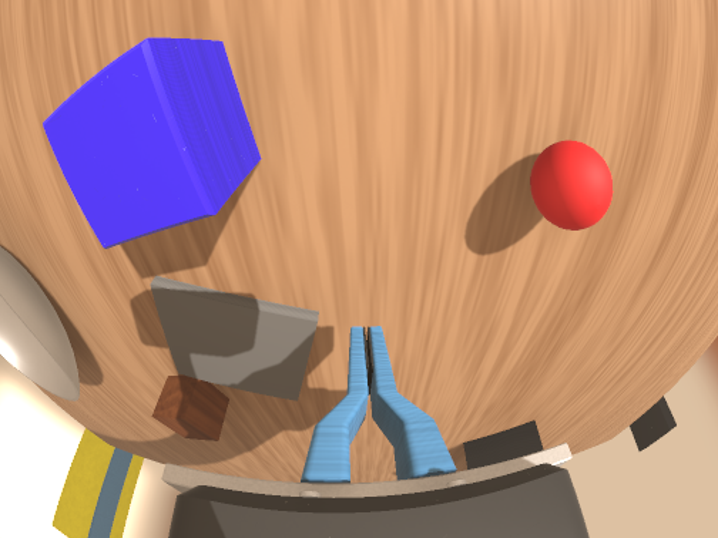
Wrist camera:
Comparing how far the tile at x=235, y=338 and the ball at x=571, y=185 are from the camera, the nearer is the ball.
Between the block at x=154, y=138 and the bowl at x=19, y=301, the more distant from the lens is the bowl.
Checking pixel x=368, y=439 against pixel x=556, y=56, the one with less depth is pixel x=556, y=56.
